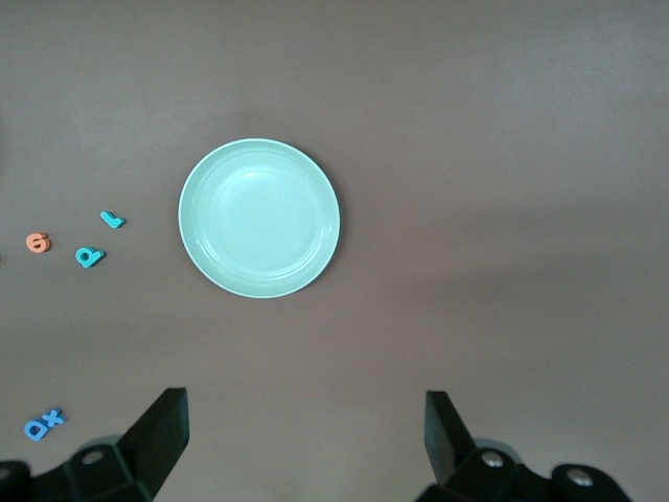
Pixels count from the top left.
**If I want the fingers aimed exactly at the blue plate at (258, 208), how do I shift them without going forward?
A) 8.6 cm to the left, then 7.4 cm up B) 8.6 cm to the right, then 7.4 cm down C) 8.6 cm to the left, then 7.4 cm down D) 8.6 cm to the right, then 7.4 cm up**
A)

**What's the remaining forward stroke to the blue plate at (258, 208)?
A) 36.4 cm B) 73.3 cm**
A)

